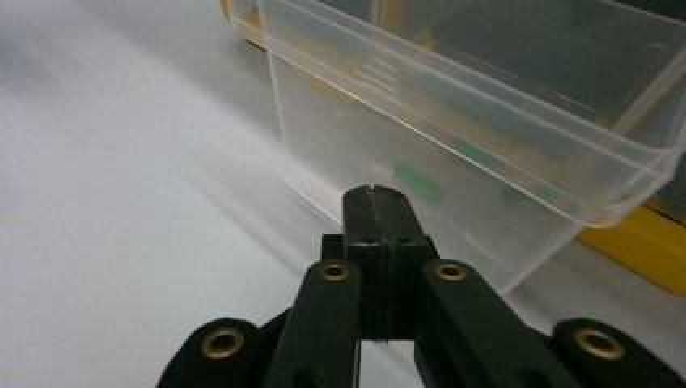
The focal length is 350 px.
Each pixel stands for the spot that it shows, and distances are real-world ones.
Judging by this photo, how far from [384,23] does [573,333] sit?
0.542 ft

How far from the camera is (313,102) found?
0.228 meters

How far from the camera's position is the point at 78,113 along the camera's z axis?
218mm

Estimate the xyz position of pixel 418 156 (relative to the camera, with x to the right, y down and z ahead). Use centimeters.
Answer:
(4.3, -2.2, 20.2)

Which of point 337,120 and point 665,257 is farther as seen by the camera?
point 337,120

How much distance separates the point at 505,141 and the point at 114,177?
0.639ft

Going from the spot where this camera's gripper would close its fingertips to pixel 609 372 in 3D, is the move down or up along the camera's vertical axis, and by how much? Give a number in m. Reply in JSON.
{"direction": "down", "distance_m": 0.018}

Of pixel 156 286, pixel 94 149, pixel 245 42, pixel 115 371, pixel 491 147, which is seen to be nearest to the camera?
pixel 491 147

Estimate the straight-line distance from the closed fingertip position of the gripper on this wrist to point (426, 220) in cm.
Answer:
7.2

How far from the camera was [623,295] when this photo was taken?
154mm

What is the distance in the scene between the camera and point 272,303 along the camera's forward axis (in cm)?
14.9

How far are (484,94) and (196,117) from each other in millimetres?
191

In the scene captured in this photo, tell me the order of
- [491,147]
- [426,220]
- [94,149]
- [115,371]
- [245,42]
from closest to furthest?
[491,147] < [115,371] < [426,220] < [94,149] < [245,42]

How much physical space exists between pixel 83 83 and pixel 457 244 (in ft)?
0.852

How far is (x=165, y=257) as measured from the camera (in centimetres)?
16.0

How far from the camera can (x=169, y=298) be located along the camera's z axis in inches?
5.87

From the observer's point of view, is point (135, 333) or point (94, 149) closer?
point (135, 333)

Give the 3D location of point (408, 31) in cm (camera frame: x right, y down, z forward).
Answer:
(3.4, -8.3, 17.9)

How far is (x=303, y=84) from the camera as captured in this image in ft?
0.785

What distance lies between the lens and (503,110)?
0.070m

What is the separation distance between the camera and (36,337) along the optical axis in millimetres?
139

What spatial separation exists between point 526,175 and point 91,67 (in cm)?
29.1

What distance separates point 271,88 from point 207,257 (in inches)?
4.98

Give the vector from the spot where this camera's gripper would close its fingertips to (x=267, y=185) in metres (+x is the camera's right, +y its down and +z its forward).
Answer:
(-0.048, -0.011, 0.074)

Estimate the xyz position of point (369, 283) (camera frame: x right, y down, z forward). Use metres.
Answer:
(0.006, 0.020, 0.077)

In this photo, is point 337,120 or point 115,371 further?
point 337,120

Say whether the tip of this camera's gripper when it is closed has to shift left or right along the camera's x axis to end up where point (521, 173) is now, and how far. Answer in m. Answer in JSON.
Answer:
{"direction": "right", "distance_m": 0.028}
